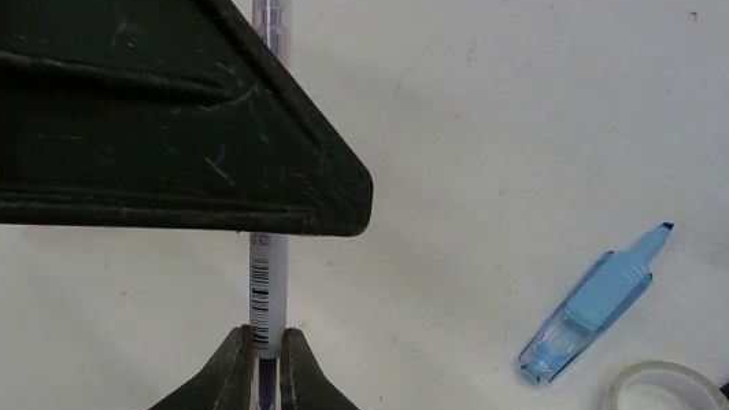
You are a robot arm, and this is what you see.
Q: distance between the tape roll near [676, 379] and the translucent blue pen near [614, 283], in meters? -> 0.055 m
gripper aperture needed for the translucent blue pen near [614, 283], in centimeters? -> 2.6 cm
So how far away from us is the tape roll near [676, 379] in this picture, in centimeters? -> 24.7 cm
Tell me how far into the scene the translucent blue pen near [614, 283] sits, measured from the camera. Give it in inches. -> 10.9 in
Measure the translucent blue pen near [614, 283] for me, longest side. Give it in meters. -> 0.119 m
